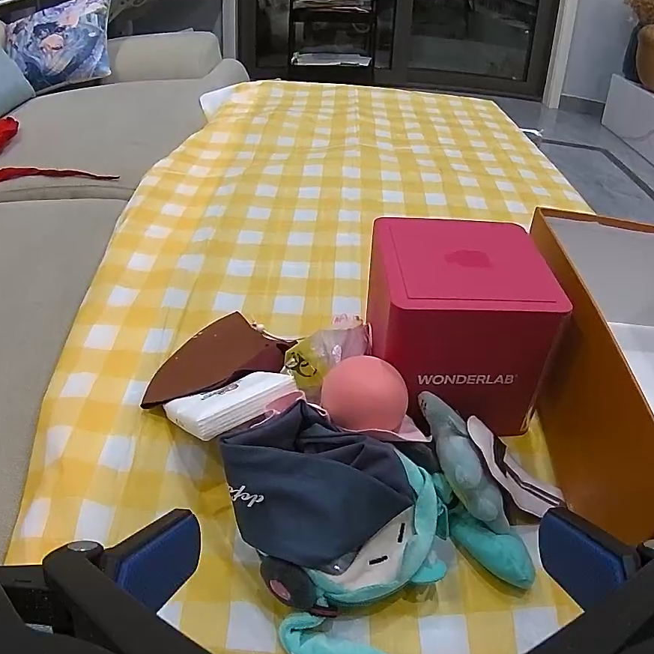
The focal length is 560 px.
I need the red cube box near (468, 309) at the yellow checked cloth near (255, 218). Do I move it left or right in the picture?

Left

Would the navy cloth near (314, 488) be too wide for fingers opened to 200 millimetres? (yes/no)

No

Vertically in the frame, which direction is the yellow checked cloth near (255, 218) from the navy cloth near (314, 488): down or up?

Up

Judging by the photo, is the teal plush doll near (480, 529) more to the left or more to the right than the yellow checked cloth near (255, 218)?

Right

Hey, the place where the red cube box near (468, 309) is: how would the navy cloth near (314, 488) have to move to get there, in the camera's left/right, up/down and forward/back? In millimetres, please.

Right: 86 millimetres, up: 97 millimetres, forward: 32 millimetres

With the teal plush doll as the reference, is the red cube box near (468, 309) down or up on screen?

Up

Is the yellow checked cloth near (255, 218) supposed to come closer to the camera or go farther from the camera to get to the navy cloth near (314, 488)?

Closer

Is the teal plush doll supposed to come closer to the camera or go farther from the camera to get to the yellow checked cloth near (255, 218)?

Farther

